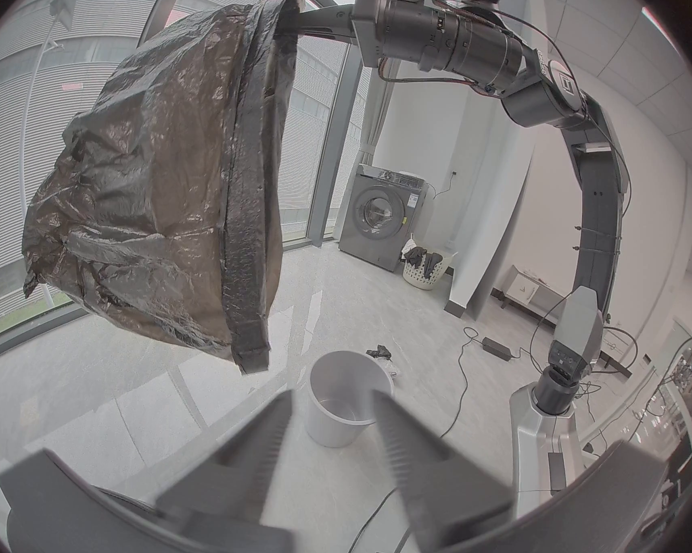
Report the point-to-point distance between the surface at (x=437, y=146) and the surface at (x=435, y=230). Roughly is fine.
Answer: About 84 cm.
How much distance lies between the surface at (x=494, y=149) and the surface at (x=194, y=353), point to point? Roughly is fine.
Answer: About 257 cm.
How much distance lies between the surface at (x=427, y=225) and the surface at (x=151, y=352), point to point? Roughly is fine.
Answer: About 236 cm.
How far away from the viewer does the surface at (x=151, y=352) sit? Roughly is fine.
Answer: About 58 cm.
